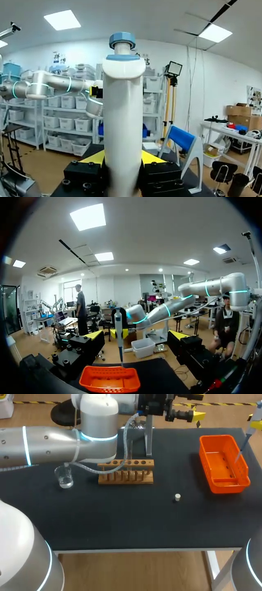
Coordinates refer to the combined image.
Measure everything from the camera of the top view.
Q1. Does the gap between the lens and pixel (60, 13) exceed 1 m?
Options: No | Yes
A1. Yes

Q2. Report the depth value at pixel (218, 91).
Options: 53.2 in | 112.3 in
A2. 112.3 in

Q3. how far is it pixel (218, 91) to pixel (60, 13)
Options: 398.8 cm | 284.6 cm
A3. 398.8 cm

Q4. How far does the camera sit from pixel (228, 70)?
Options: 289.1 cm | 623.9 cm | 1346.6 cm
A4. 289.1 cm

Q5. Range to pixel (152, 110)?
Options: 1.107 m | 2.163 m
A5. 2.163 m

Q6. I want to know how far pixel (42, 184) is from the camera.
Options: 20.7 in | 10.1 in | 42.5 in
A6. 42.5 in

